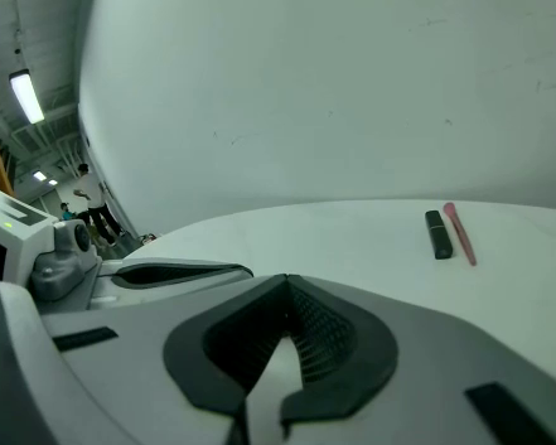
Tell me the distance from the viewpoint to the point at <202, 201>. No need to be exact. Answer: The depth is 72 cm.
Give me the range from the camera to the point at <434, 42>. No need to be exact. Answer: I'd estimate 13 cm.
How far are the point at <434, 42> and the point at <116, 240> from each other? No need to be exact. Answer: Looks like 433 cm.
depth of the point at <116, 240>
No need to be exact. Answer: The depth is 301 cm.
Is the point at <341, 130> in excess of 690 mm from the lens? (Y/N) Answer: N
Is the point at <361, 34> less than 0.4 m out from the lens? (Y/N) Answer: Y
